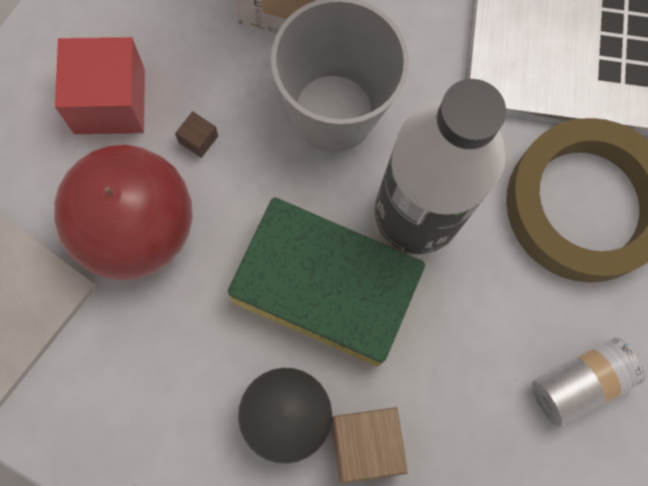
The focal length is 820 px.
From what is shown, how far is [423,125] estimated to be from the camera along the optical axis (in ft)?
1.332

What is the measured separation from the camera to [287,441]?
18.34 inches

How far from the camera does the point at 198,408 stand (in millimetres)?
519

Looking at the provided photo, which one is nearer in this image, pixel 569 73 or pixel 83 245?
pixel 83 245

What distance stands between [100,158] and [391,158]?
0.568 feet

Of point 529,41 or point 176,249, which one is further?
point 529,41

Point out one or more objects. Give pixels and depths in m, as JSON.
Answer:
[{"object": "ball", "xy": [285, 415], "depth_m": 0.465}, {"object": "cube", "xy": [368, 445], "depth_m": 0.480}, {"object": "battery", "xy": [588, 381], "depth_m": 0.500}, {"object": "sponge", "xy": [326, 281], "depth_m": 0.508}]

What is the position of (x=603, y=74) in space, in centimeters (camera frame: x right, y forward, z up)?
(19.5, 57.1, 11.8)

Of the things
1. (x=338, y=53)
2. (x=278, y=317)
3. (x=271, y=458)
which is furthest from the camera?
(x=338, y=53)

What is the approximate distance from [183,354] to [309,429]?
0.351 feet

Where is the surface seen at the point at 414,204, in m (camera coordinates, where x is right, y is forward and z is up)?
(0.049, 0.441, 0.021)

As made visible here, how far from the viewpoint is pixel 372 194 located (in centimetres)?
55.7

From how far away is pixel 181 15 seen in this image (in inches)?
22.97

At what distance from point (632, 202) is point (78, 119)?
37.7cm

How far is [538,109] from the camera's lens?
0.564 m

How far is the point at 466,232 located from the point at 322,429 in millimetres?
170

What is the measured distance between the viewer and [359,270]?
51.1 cm

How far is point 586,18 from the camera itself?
0.582 meters
